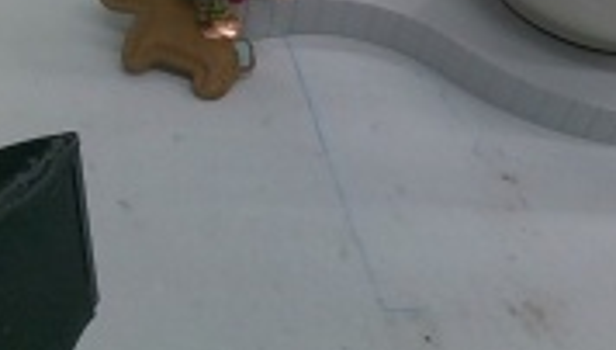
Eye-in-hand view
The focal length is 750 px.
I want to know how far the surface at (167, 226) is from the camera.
7.9 inches

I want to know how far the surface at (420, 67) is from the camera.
11.1 inches

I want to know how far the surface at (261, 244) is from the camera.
8.0 inches

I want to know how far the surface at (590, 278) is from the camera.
8.6 inches

